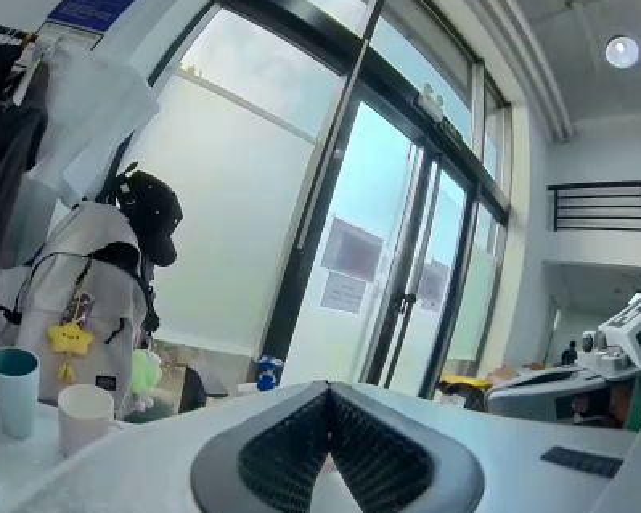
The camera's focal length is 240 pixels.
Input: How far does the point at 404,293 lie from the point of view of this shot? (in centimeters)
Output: approximately 166.7 cm
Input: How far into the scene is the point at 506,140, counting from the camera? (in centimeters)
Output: approximately 279.3 cm
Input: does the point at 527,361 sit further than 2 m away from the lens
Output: yes
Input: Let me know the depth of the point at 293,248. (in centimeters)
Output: approximately 120.1 cm
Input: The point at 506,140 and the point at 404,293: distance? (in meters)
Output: approximately 3.075 m
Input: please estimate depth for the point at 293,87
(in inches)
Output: approximately 49.9 in
